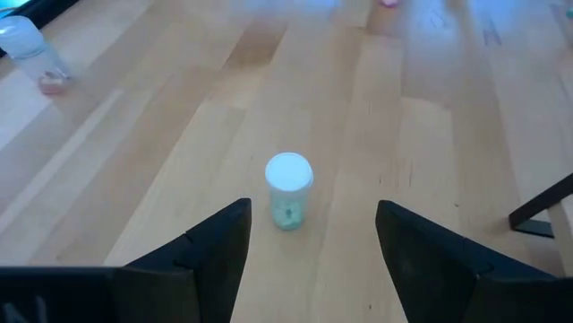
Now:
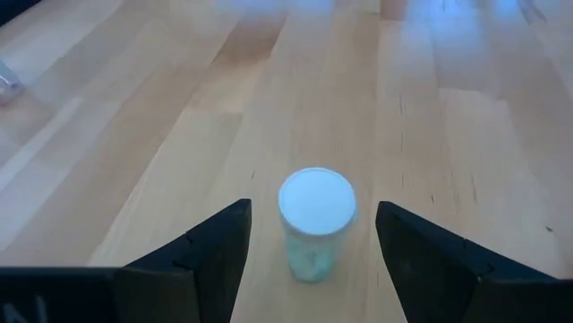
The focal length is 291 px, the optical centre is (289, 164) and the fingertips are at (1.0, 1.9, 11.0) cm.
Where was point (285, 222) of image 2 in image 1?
[270, 186]
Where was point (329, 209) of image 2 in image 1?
[295, 179]
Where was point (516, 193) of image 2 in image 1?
[440, 180]
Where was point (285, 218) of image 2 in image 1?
[270, 184]
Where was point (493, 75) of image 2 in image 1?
[446, 89]
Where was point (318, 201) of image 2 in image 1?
[289, 174]
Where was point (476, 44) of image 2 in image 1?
[440, 61]
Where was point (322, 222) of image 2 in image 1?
[291, 186]
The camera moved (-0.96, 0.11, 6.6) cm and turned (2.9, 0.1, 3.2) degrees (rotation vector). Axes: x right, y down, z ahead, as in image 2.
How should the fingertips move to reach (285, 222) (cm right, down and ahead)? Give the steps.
Match in image 1: (270, 186)
Lens distortion: small
Without the rotation = (270, 186) rotated by (-2.9, -0.1, -3.2) degrees = (271, 202)
Disparity in y = 202 - 222 = -20 px
Pixels from centre = 202 - 164 = 38 px
Depth = (focal length * move down - pixels from centre * move ahead) / disparity = (291 * 0.11 - 38 * 6.6) / (-20) = (32.01 - 250.8) / (-20) = -218.79 / (-20) = 10.9 cm
Right of the camera = (x - centre x) * depth / focal length = (285 - 289) * 10.9 / 291 = -0.1 cm
Down from the camera = (y - centre y) * depth / focal length = (222 - 164) * 10.9 / 291 = 2.2 cm
From the fingertips = (right, down, depth) - fingertips = (-0.1, 2.2, 10.9) - (1.0, 1.9, 11.0) = (-1.1, 0.3, -0.1) cm
Would closing now pinch that exact spot? yes
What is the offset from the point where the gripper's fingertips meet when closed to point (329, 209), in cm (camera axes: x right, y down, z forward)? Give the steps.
Match in image 1: (295, 179)
Lens distortion: small
Without the rotation = (295, 179) rotated by (-2.9, -0.1, -3.2) degrees = (296, 193)
Disparity in x = 296 - 329 = -33 px
Pixels from centre = 296 - 289 = 7 px
Depth = (focal length * move right - pixels from centre * move ahead) / disparity = (291 * (-0.96) - 7 * 6.6) / (-33) = (-279.36 - 46.2) / (-33) = -325.56 / (-33) = 9.9 cm
Right of the camera = (x - centre x) * depth / focal length = (329 - 289) * 9.9 / 291 = 1.4 cm
Down from the camera = (y - centre y) * depth / focal length = (209 - 164) * 9.9 / 291 = 1.5 cm
From the fingertips = (right, down, depth) - fingertips = (1.4, 1.5, 9.9) - (1.0, 1.9, 11.0) = (0.4, -0.4, -1.1) cm
Would closing now pinch that exact spot? yes
